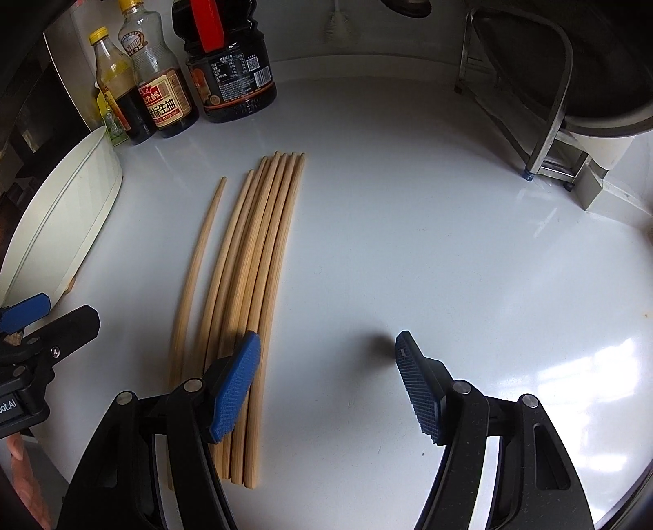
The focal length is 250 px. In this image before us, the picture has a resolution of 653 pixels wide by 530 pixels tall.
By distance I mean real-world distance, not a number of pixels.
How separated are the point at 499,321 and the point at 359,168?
0.494 feet

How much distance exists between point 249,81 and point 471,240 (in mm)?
285

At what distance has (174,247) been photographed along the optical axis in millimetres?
168

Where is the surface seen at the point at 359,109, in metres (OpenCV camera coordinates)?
(0.035, -0.188, 0.235)

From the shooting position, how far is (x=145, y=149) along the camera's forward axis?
0.270 m

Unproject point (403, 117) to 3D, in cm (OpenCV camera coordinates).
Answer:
(8.2, -17.4, 22.3)

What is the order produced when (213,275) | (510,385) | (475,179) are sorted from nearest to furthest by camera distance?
(510,385) → (213,275) → (475,179)

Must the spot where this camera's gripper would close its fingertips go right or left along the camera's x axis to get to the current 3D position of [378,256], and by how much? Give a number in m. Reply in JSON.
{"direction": "right", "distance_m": 0.029}

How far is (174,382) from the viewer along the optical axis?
120 mm

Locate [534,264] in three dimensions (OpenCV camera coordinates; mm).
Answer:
(148, -9, 136)

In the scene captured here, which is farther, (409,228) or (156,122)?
(156,122)

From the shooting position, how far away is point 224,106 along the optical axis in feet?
0.764

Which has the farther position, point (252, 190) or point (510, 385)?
point (252, 190)

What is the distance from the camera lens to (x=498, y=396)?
0.104 metres

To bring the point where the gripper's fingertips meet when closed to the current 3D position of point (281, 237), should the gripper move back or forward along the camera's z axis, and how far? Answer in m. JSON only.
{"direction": "forward", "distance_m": 0.027}

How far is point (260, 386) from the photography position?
0.386 feet

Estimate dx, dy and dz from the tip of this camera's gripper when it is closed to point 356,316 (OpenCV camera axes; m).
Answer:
(0.014, -0.016, 0.004)

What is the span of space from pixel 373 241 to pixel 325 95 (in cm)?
24.2

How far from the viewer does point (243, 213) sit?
0.168 m

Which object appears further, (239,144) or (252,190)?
(239,144)

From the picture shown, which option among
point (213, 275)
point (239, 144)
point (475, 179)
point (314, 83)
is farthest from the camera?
point (314, 83)

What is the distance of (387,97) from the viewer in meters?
0.250

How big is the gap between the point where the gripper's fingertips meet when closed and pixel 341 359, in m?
0.010

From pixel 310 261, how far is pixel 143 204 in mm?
200

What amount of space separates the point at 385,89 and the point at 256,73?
0.169m

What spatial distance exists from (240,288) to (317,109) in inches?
8.96

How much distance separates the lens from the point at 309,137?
21.3cm
